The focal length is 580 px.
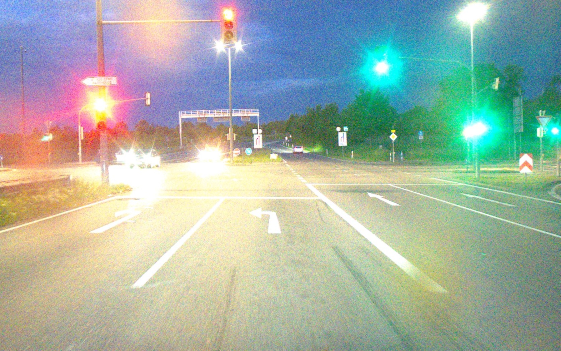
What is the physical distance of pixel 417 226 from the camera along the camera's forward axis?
40.7 ft

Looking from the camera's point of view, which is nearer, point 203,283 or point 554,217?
point 203,283

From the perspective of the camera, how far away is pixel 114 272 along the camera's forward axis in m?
7.55

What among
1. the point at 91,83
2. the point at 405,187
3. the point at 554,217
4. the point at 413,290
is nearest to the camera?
the point at 413,290

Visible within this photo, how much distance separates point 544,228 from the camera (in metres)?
12.2

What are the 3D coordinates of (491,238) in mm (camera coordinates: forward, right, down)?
(10644, 3859, 1108)

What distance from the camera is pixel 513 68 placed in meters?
69.8

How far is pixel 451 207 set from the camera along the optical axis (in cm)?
1663

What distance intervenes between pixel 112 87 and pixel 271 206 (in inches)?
368

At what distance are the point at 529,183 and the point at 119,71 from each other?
58.4 ft

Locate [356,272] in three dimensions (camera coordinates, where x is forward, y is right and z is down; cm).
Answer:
(775, 102, 123)

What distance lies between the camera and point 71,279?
279 inches

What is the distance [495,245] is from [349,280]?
3.92 m

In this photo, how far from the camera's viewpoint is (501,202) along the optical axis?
18.2m

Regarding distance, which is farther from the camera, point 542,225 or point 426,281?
point 542,225

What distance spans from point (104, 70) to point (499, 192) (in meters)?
15.8

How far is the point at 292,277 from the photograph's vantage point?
7344 millimetres

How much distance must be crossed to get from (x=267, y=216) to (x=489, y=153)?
49.8 m

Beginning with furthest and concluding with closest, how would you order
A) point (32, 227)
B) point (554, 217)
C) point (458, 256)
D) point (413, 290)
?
point (554, 217)
point (32, 227)
point (458, 256)
point (413, 290)

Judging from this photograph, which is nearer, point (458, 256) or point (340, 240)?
point (458, 256)

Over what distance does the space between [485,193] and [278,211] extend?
9.94 metres

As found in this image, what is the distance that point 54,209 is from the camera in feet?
49.3

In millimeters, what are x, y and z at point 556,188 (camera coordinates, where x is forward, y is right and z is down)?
(24898, 11840, 514)
